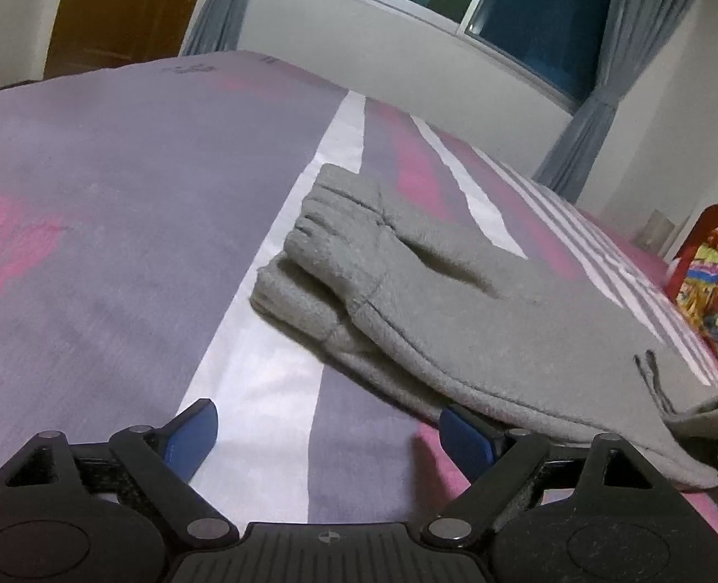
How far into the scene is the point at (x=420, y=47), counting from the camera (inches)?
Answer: 68.9
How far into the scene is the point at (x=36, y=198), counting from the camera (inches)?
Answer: 7.2
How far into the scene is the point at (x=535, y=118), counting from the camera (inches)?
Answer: 76.2
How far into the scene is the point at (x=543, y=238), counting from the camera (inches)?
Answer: 21.7
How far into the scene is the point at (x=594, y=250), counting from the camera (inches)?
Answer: 28.8
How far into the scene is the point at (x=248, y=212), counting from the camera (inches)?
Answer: 10.4
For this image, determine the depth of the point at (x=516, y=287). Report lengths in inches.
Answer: 11.4
